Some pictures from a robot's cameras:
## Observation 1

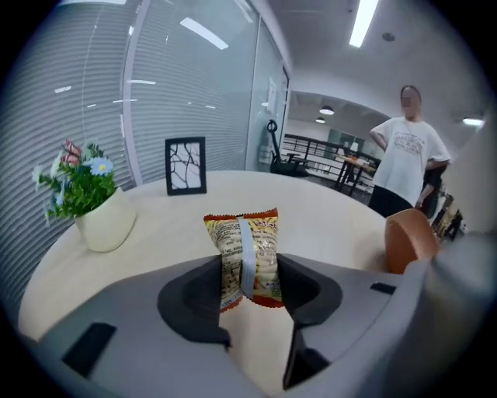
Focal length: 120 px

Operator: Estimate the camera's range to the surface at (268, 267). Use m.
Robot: 0.077 meters.
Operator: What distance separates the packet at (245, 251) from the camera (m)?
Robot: 0.079 meters.
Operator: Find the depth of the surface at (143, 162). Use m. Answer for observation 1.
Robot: 0.398 meters.
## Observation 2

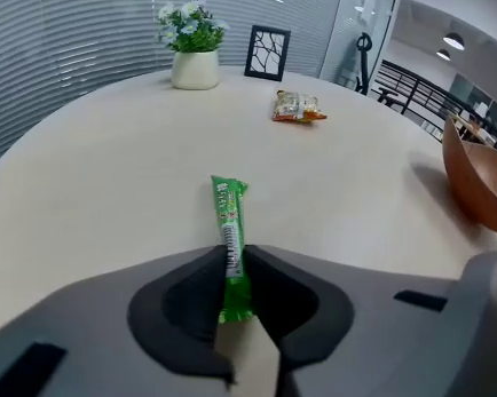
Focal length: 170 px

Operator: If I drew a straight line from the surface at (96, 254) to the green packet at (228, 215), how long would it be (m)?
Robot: 0.098 meters.
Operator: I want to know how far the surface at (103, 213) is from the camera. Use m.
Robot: 0.112 meters.
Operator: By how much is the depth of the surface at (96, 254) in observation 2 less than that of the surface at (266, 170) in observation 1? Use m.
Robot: 2.134 meters.
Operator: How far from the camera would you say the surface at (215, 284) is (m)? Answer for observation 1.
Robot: 0.072 meters.
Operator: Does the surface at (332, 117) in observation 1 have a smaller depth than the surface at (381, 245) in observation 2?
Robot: Nope.
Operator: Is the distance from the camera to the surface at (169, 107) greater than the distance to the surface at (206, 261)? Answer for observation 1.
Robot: Yep.
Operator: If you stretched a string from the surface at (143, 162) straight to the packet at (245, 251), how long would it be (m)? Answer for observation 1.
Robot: 0.590 meters.
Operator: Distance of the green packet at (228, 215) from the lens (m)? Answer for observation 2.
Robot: 0.126 meters.
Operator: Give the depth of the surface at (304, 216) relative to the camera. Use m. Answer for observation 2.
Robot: 0.142 meters.
